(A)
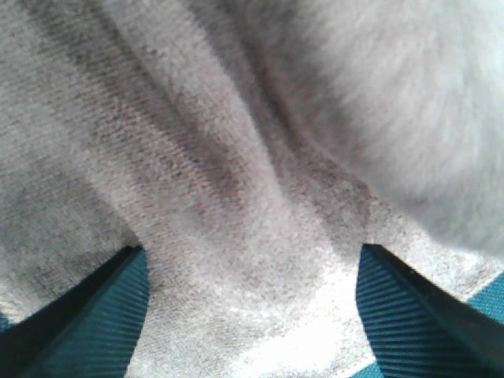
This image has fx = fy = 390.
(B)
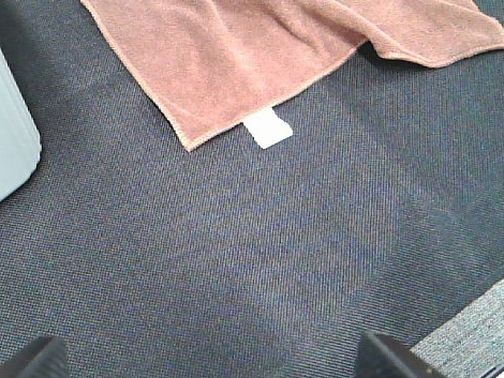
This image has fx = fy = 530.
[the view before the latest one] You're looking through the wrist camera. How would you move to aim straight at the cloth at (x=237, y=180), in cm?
Left: 0.4 centimeters, up: 3.0 centimeters.
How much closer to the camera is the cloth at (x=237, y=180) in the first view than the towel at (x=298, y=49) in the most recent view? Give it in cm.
32.3 centimeters.
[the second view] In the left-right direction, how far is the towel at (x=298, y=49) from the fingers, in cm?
Right: 7.8 centimeters.
